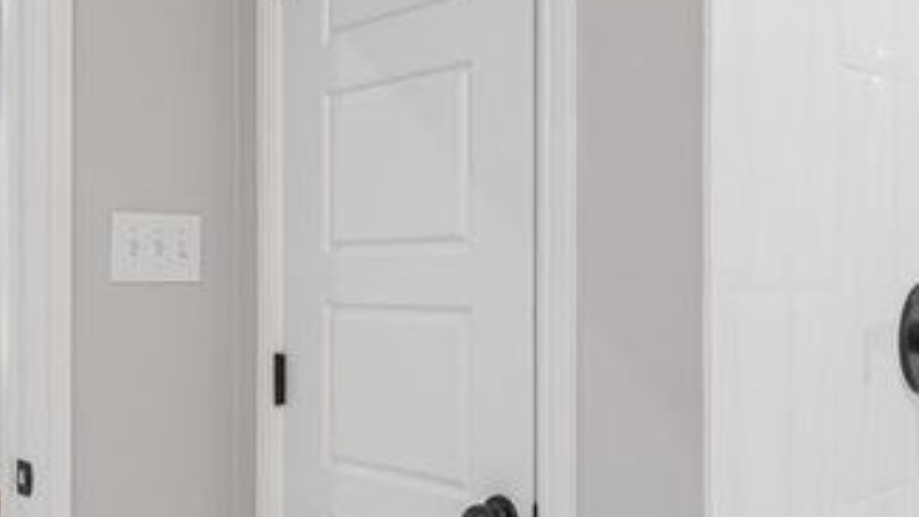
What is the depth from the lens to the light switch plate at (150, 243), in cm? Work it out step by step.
Edge pixels: (109, 248), (202, 248)
Real size across the view ≈ 17.3 cm
Size in pixels = 202 - 109 = 93 px
Focal length ≈ 1050 px
Distance from the camera = focal length · real size / size in pixels = 1050 · 17.3 / 93 = 195.3 cm
